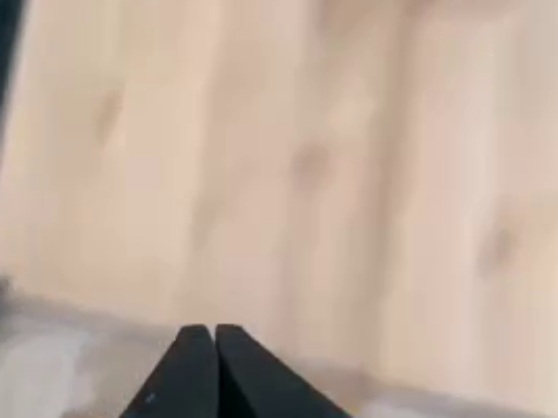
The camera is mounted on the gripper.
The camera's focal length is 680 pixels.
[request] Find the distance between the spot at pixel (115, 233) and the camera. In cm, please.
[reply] Close to 31.7 cm.
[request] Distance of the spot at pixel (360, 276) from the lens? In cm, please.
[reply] Somewhere near 32.2 cm.
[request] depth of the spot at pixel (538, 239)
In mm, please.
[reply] About 332 mm from the camera.
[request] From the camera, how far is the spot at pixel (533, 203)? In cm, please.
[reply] It's 33.5 cm away.
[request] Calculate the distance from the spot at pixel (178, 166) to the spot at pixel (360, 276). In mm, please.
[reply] It's about 99 mm.
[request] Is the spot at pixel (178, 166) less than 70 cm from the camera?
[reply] Yes.
